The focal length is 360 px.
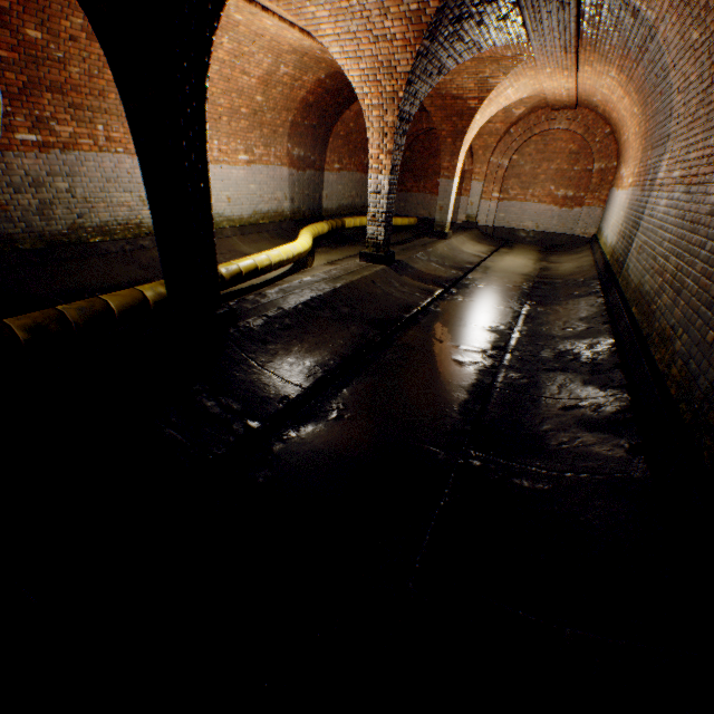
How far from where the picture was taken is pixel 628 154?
981cm

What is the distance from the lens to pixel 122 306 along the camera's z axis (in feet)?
14.7

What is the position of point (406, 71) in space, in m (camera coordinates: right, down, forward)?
(0.85, -4.88, 6.11)

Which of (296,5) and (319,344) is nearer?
(319,344)

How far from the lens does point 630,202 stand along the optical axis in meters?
7.86

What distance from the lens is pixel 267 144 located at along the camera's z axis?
34.8 ft

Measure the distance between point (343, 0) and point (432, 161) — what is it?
471 inches

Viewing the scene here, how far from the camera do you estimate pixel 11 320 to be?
3.66 metres

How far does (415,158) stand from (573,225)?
7.54 meters

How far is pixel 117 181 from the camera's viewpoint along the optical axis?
7461 millimetres

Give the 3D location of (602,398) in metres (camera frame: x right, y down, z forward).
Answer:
(2.50, 0.43, 3.63)

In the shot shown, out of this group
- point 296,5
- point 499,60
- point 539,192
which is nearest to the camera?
point 296,5

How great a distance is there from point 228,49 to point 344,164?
280 inches

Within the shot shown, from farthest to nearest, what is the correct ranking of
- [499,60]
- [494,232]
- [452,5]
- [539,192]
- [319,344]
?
[494,232], [539,192], [499,60], [452,5], [319,344]

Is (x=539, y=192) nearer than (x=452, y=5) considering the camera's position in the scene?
No

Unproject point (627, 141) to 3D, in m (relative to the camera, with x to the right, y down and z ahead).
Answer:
(7.54, -6.02, 9.95)

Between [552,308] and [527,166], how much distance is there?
1059 cm

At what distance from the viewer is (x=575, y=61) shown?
7.86m

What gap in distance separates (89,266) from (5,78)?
2963 millimetres

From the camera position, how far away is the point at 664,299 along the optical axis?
396cm

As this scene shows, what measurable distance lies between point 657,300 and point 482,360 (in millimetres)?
2080

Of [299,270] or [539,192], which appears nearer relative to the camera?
[299,270]

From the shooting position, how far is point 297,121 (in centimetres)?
1115
